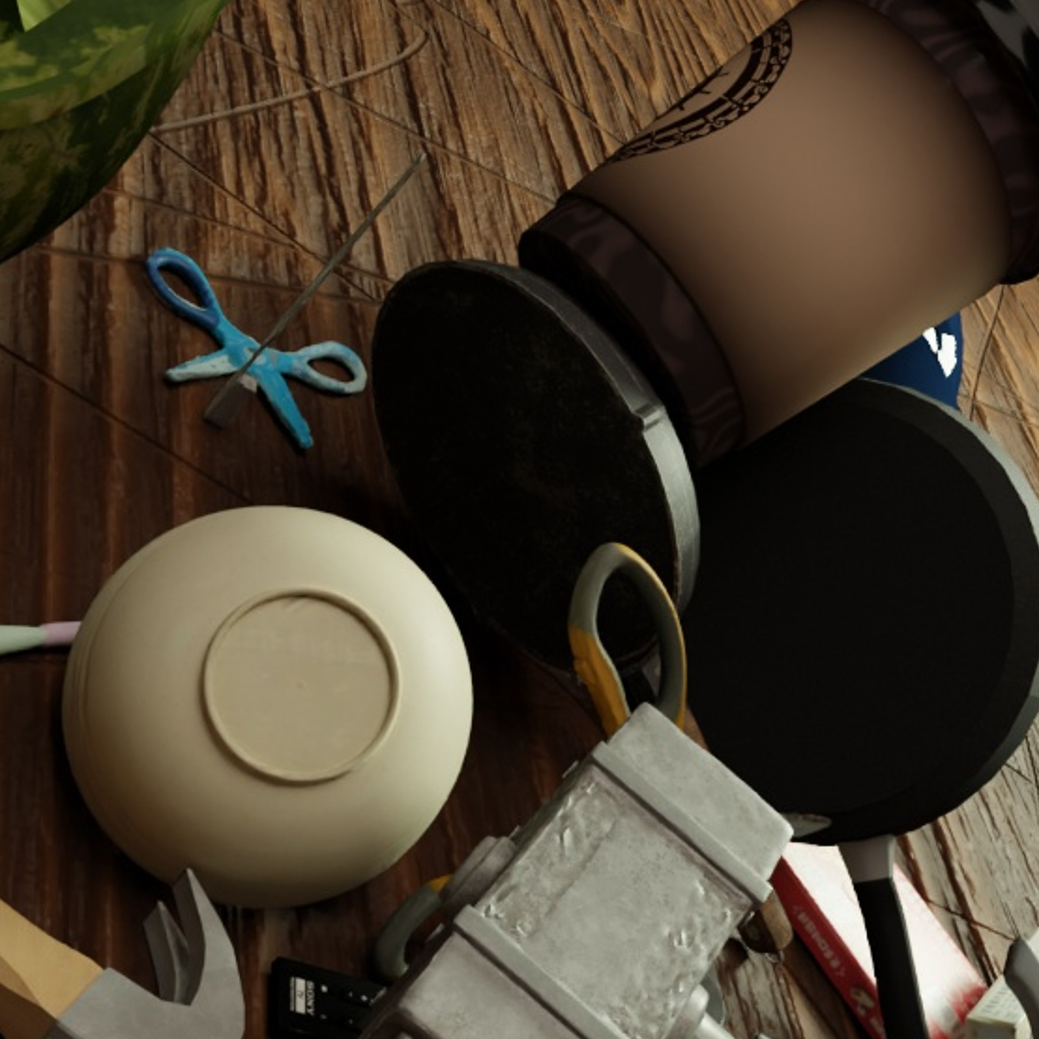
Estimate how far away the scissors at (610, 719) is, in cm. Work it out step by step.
Opposite edges: (625, 544), (386, 982)
True size across the view ≈ 20.2 cm
Size in the image = √((625 − 386)² + (982 − 544)²) = 499 px
Focal length ≈ 1720 px
Distance from the camera = focal length × true size / size in the image = 1720 × 20.2 / 499 = 69.6 cm
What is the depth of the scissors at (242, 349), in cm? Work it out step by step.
Opposite edges: (145, 263), (365, 388)
True size across the view ≈ 12.7 cm
Size in the image = √((365 − 145)² + (388 − 263)²) = 253 px
Distance from the camera = focal length × true size / size in the image = 1720 × 12.7 / 253 = 86.3 cm
